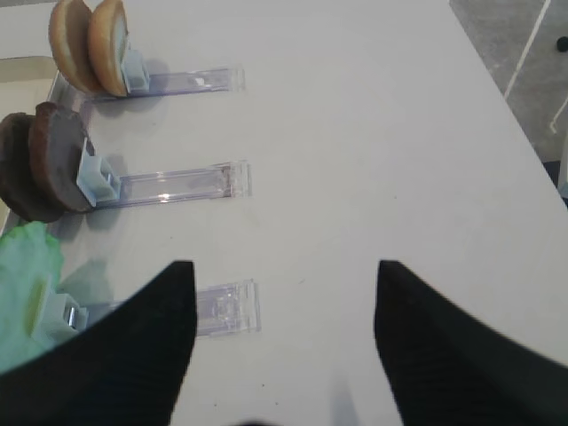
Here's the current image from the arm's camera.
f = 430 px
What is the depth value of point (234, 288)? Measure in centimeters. 32.1 cm.
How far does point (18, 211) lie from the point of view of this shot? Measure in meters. 0.289 m.
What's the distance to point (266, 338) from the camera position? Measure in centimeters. 30.1 cm.
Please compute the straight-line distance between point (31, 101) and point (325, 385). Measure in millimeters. 385 mm.
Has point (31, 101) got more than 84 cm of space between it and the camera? No.
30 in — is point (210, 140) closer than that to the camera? Yes.
